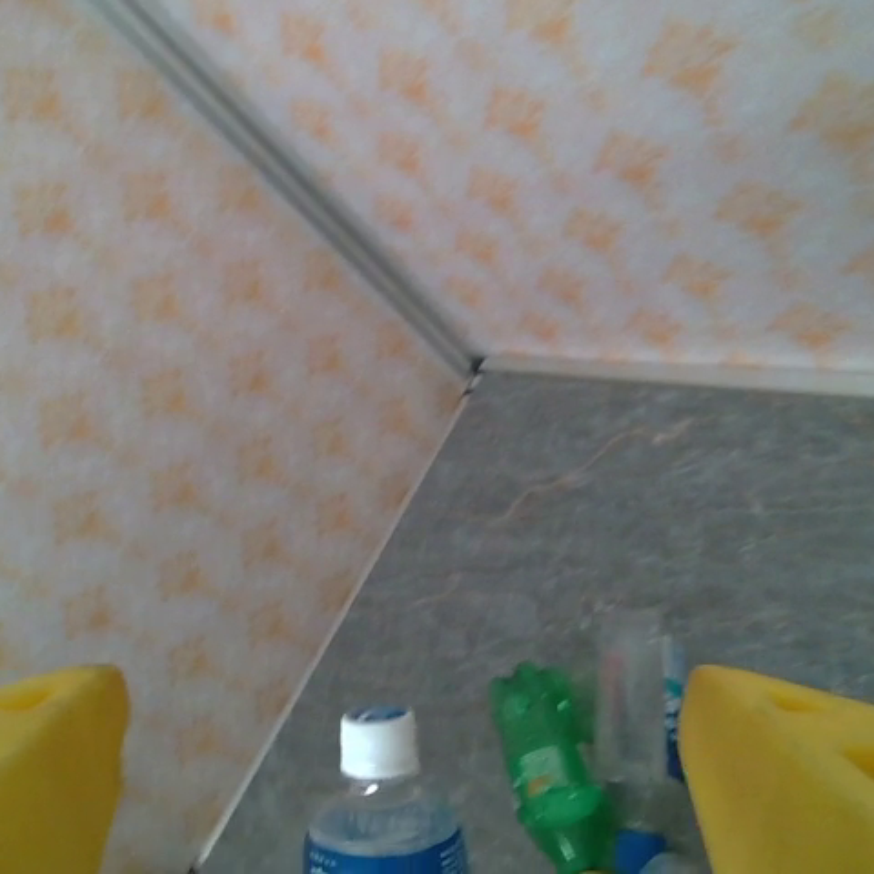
Q1. Along the camera's axes (x right, y down, z forward), how many centimeters is the white-capped bottle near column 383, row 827 from the gripper's fingertips in x, in y, and in z? Make each value positive if it lies on that axis's positive side of the fingertips.
A1. (-0.8, 11.5, 17.5)

